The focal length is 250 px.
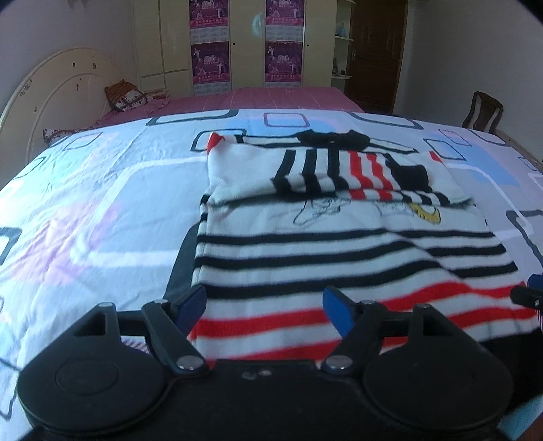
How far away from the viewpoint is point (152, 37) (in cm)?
176.7

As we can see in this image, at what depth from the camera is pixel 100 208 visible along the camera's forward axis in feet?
1.027

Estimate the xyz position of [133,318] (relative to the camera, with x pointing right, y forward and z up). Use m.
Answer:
(-0.051, 0.083, -0.034)

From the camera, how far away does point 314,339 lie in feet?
0.607

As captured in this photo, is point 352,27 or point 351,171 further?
point 352,27

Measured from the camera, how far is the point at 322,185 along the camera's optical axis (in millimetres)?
314

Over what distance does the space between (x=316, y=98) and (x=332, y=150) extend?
4.834 feet

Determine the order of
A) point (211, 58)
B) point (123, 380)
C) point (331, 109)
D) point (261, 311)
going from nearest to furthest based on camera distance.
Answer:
point (123, 380) < point (261, 311) < point (331, 109) < point (211, 58)

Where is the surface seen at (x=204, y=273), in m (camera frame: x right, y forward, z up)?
(-0.056, 0.227, -0.040)

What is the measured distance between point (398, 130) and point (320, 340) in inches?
24.42

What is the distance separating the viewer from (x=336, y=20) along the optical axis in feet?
6.705

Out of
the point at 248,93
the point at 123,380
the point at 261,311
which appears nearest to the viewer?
the point at 123,380

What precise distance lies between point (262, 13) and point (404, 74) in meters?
2.118

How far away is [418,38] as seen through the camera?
2083mm

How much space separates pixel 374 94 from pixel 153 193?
3.504 metres

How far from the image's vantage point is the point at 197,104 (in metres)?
1.646

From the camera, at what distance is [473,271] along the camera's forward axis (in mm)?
227

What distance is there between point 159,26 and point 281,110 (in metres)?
2.258

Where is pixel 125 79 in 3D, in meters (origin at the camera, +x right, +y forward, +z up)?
(-1.261, 1.706, 1.355)

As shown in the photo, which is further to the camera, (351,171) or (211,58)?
(211,58)

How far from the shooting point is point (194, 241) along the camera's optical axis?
270 millimetres

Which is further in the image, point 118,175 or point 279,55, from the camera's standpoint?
point 279,55

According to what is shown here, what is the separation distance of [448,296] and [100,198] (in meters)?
0.469
